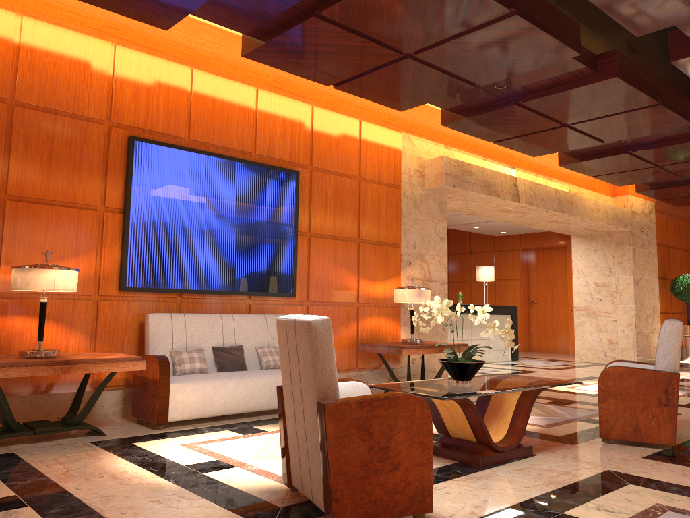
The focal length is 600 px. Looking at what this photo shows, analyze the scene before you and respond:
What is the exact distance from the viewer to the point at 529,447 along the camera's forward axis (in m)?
4.20

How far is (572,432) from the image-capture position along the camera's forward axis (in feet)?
16.6

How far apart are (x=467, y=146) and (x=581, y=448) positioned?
225 inches

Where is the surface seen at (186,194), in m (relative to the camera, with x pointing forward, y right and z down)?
(5.92, -1.57, -0.40)

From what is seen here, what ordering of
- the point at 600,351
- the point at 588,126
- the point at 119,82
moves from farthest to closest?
the point at 600,351, the point at 588,126, the point at 119,82

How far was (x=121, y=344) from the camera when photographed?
542cm

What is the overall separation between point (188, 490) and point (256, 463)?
0.67 metres

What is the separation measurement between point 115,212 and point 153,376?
1583mm

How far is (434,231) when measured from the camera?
28.3ft

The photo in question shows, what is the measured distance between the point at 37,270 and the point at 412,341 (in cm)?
421

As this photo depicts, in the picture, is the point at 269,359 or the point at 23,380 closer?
the point at 23,380

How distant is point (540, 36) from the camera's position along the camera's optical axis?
4970 millimetres

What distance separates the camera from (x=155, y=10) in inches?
183

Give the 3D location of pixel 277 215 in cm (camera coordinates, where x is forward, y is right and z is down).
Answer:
(666, -75, -22)

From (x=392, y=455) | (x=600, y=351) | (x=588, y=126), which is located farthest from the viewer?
(x=600, y=351)

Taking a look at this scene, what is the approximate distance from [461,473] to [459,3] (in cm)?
330

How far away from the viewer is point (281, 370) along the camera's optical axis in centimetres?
323

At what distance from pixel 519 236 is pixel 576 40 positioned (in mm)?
10984

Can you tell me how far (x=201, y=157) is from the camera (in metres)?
6.08

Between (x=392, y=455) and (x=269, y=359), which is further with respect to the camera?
(x=269, y=359)

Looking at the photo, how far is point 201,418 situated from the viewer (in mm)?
5405

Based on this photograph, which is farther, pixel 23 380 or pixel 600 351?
pixel 600 351

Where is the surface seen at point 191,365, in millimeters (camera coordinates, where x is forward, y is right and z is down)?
(5330, -1374, 1161)
